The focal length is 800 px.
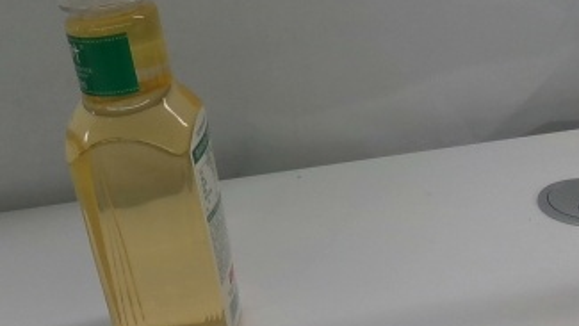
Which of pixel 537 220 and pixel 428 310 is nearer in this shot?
pixel 428 310

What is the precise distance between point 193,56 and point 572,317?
298mm

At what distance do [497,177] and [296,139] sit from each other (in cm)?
14.7

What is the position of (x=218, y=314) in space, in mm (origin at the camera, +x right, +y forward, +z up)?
(-34, 384, -73)

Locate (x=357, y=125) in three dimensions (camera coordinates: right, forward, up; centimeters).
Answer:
(5.0, 60.6, 2.8)

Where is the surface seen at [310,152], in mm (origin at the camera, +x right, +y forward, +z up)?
(16, 610, 8)

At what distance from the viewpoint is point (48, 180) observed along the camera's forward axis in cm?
58.7

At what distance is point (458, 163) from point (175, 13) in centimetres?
22.1

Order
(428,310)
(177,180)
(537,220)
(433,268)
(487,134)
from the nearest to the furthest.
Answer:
(177,180), (428,310), (433,268), (537,220), (487,134)

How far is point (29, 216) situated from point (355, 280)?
0.250 meters

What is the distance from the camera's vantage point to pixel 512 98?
61.8cm

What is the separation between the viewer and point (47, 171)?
58.4cm

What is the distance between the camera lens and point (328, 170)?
1.910 ft

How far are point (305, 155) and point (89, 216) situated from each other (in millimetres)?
283

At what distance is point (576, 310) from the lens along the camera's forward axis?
41.0cm

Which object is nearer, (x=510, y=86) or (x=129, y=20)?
(x=129, y=20)

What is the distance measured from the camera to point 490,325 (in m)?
0.406

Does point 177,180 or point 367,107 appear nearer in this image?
point 177,180

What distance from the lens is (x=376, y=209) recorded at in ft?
1.716

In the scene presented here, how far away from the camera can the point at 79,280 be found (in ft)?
1.588

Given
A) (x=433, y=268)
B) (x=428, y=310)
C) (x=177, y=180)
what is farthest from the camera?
(x=433, y=268)

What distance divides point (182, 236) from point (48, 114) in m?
0.254

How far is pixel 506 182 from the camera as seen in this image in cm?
53.8
